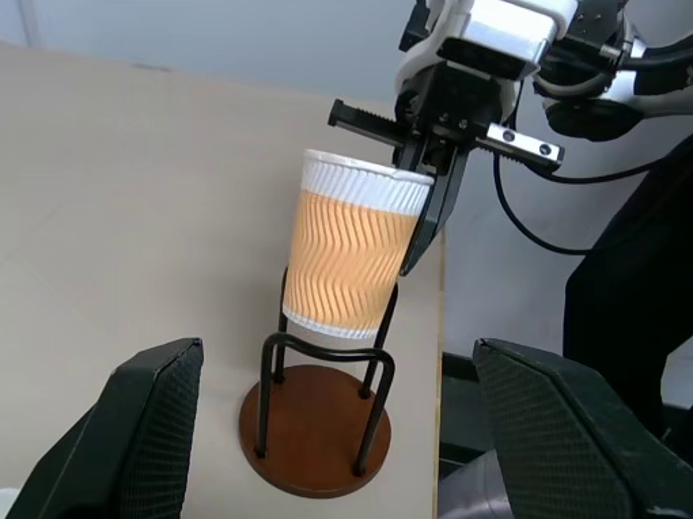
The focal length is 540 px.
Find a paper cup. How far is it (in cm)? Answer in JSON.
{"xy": [359, 207], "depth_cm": 24.3}
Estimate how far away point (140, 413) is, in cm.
7.0
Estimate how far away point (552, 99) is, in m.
0.398
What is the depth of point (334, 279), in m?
0.264
